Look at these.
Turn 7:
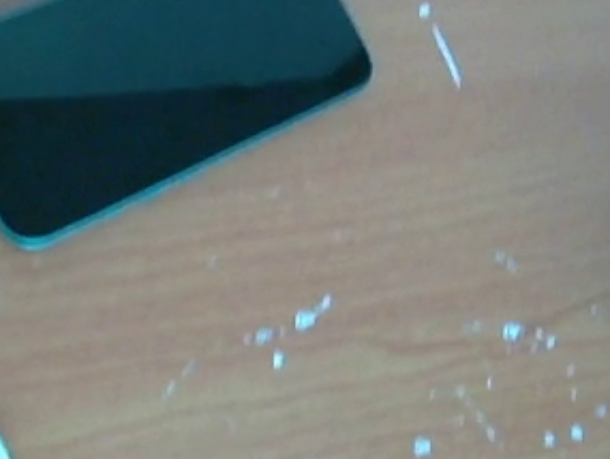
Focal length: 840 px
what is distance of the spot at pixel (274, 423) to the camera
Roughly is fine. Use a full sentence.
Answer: The spot at pixel (274, 423) appears at a camera distance of 274 mm.
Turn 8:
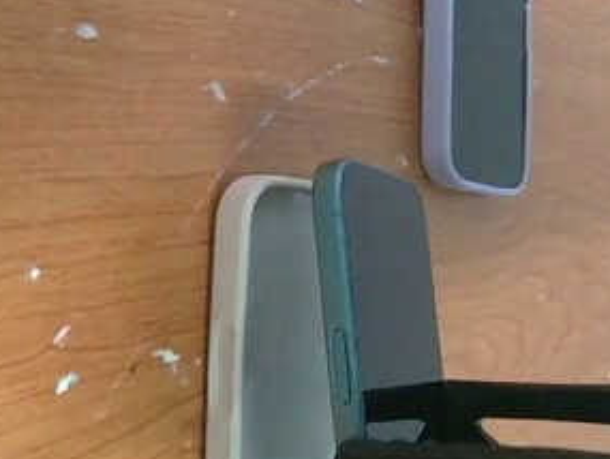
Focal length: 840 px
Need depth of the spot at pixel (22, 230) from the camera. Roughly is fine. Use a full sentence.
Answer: The picture puts the spot at pixel (22, 230) at a depth of 181 mm.
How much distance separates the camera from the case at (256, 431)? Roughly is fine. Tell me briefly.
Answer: The scene depth at the case at (256, 431) is 241 mm.
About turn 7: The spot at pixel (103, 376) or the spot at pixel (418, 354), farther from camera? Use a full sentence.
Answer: Seen from the camera, of the spot at pixel (103, 376) and the spot at pixel (418, 354) the further one is the spot at pixel (418, 354).
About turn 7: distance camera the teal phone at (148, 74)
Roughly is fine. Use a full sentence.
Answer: The teal phone at (148, 74) lies at roughly 270 mm from the camera.
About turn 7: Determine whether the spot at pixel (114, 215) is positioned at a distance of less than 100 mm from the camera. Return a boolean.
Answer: False
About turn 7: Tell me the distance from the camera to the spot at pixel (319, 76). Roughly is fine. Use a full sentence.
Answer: The camera's distance to the spot at pixel (319, 76) comes out to 297 mm.
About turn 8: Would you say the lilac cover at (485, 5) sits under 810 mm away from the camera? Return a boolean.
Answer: True
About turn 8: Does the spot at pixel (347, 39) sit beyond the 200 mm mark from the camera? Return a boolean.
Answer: True
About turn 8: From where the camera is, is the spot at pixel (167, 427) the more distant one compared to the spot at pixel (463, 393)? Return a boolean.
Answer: False
